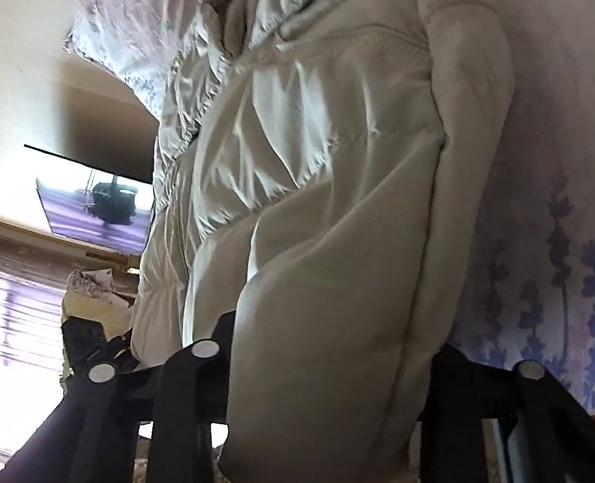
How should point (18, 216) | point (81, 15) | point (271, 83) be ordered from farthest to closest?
point (18, 216)
point (81, 15)
point (271, 83)

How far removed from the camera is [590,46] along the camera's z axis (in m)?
0.079

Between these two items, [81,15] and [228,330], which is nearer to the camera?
[228,330]

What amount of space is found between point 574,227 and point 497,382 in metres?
0.067

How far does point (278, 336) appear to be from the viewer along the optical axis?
0.248ft

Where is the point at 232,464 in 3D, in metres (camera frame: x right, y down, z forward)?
(-0.016, 0.053, 0.068)

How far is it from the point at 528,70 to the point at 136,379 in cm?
17.5

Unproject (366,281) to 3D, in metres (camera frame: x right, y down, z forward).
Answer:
(0.016, 0.009, 0.078)

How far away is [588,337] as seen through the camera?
0.084m

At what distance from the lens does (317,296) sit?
0.254 ft

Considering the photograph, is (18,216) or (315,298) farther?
(18,216)

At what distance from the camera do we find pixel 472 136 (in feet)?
0.284

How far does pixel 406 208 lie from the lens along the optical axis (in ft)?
0.269

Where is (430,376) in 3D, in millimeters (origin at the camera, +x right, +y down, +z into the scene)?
(31, 33, 74)

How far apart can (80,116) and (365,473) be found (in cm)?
115.1

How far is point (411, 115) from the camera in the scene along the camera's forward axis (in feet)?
0.319

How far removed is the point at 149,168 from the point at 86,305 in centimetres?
51.5

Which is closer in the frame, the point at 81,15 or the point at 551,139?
the point at 551,139

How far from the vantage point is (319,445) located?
0.068 m

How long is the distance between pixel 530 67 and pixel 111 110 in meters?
1.076

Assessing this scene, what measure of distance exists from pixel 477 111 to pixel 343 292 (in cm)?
6.7

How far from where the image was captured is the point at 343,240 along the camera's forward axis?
0.082 m

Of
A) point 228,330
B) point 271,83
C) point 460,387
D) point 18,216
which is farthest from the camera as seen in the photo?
point 18,216
